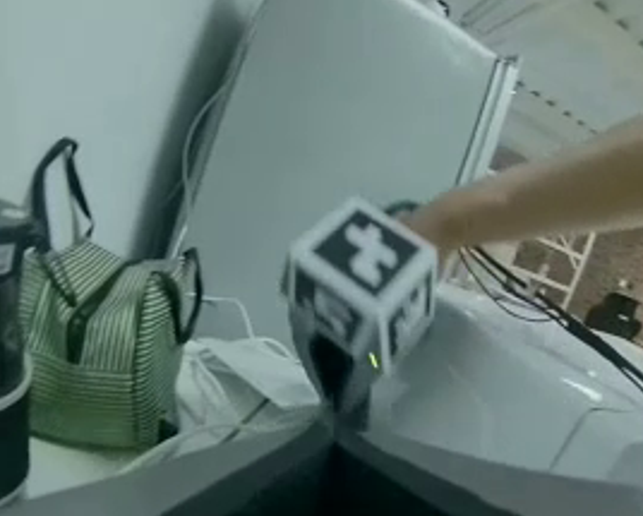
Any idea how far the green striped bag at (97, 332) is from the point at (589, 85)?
14.0 feet
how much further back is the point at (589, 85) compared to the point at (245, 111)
7.5 feet
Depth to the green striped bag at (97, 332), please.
1.1 feet
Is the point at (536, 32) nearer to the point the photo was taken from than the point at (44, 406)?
no
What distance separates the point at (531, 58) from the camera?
9.7 feet
